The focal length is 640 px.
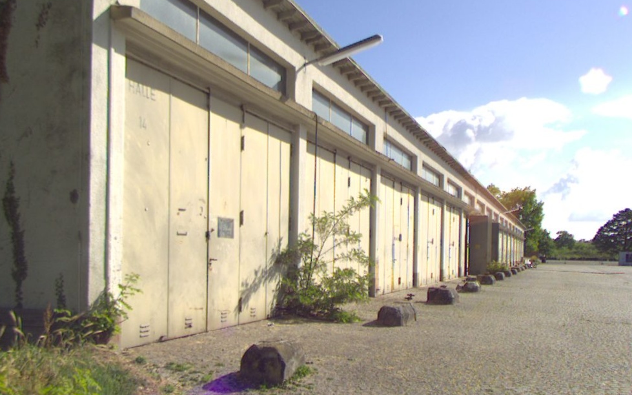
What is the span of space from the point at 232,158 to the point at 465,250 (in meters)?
28.7

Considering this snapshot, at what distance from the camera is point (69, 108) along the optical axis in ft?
24.0

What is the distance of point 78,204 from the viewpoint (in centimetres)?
718

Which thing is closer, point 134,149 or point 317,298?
point 134,149

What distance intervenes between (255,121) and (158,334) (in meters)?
4.45

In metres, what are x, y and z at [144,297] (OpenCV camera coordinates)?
(-2.24, 1.25, 8.21)

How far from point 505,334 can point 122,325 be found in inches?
250

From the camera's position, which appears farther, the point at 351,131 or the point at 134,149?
the point at 351,131

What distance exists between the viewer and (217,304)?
32.7 ft

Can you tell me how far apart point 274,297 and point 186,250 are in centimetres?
319

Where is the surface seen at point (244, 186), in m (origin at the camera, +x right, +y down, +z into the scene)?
(-1.22, -0.16, 11.00)

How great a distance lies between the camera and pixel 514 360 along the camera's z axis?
8.07 metres

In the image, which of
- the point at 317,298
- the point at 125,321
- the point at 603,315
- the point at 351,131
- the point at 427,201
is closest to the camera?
the point at 125,321

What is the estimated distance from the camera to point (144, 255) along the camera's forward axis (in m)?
8.26

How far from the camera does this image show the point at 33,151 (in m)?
7.44

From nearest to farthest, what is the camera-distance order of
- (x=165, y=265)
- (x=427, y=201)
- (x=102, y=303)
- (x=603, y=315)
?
1. (x=102, y=303)
2. (x=165, y=265)
3. (x=603, y=315)
4. (x=427, y=201)

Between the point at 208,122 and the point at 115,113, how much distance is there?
2.43 metres

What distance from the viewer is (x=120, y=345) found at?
24.7ft

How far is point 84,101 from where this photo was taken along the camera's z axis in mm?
7241

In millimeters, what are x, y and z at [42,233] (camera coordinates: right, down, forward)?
(-3154, 407, 7316)

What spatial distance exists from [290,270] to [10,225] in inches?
245

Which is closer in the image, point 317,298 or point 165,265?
point 165,265

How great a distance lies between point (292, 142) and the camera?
13.0 m
